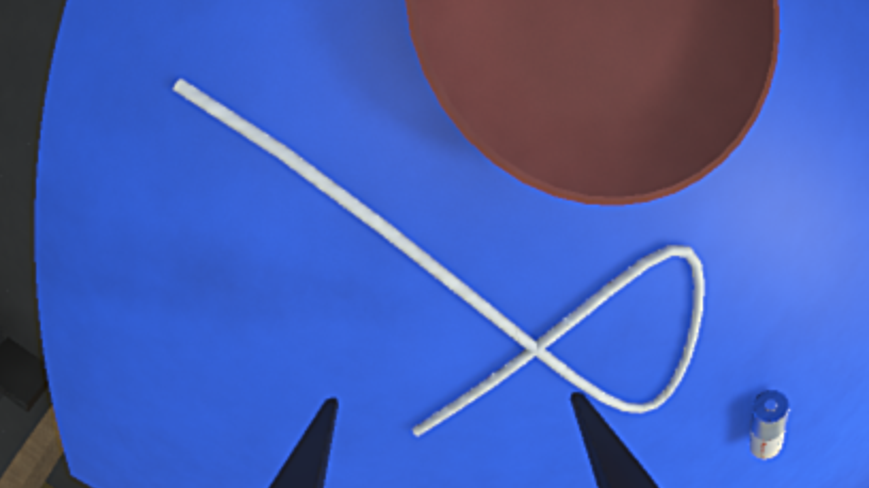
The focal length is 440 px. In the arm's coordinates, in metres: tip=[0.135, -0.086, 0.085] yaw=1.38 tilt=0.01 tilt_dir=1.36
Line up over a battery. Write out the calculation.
Battery: pixel (767, 423)
Where the gripper would land: (449, 327)
Error right in the picture ≈ 0.200 m
Error up in the picture ≈ -0.074 m
Picture right, in the arm's axes = (cos(yaw), sin(yaw)) = (cos(1.38), sin(1.38)) = (0.190, 0.982)
Picture up, in the arm's axes = (-sin(yaw), cos(yaw)) = (-0.982, 0.190)
Move = error right × picture right + error up × picture up = 0.200 × (0.190, 0.982) + (-0.074) × (-0.982, 0.190) = (0.111, 0.182) m
Target = tip + move = (0.135, -0.086) + (0.111, 0.182) = (0.246, 0.096) m
Length of the move = √(0.111² + 0.182²) = 0.213 m
Already lined up (within 0.02 m)? 0.213 ≥ 0.02, so no
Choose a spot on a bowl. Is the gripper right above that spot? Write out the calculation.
Bowl: pixel (593, 11)
Where the gripper would land: (449, 327)
Error right in the picture ≈ 0.047 m
Error up in the picture ≈ 0.126 m
Picture right, in the arm's axes = (cos(yaw), sin(yaw)) = (cos(1.38), sin(1.38)) = (0.190, 0.982)
Picture up, in the arm's axes = (-sin(yaw), cos(yaw)) = (-0.982, 0.190)
Move = error right × picture right + error up × picture up = 0.047 × (0.190, 0.982) + 0.126 × (-0.982, 0.190) = (-0.115, 0.070) m
Target = tip + move = (0.135, -0.086) + (-0.115, 0.070) = (0.020, -0.016) m
Length of the move = √((-0.115)² + 0.070²) = 0.135 m
Lined up (within 0.02 m)? 0.135 ≥ 0.02, so no
